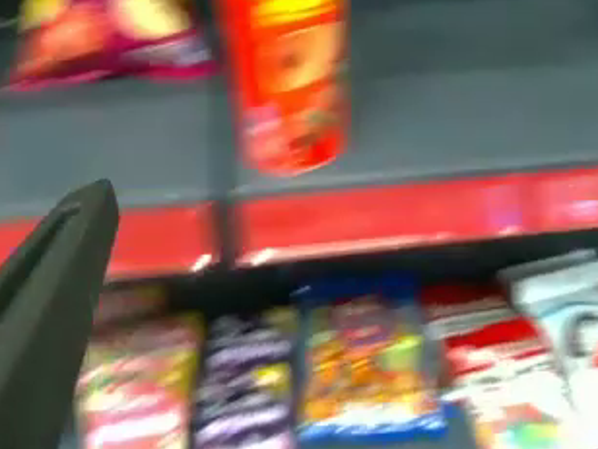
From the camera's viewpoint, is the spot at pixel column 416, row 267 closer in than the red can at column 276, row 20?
No.
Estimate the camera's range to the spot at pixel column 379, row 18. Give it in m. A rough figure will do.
0.61 meters.
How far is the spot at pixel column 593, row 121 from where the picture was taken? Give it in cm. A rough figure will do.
44 centimeters.
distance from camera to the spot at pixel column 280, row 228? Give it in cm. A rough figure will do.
40 centimeters.
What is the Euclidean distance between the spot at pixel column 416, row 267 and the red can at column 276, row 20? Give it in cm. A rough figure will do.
57 centimeters.
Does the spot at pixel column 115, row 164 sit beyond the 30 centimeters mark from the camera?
Yes.
